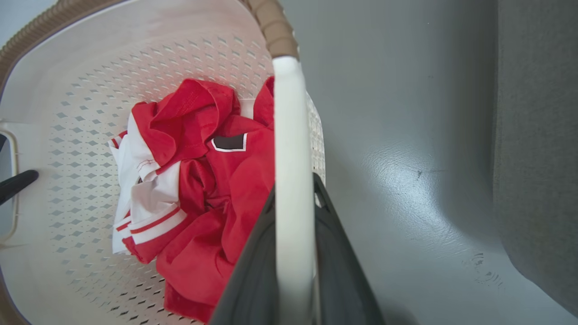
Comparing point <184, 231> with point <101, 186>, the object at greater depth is point <101, 186>.
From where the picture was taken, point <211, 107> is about 22.1 centimeters away.
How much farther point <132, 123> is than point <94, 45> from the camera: 5.3 centimeters.
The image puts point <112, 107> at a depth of 23.1 centimeters.
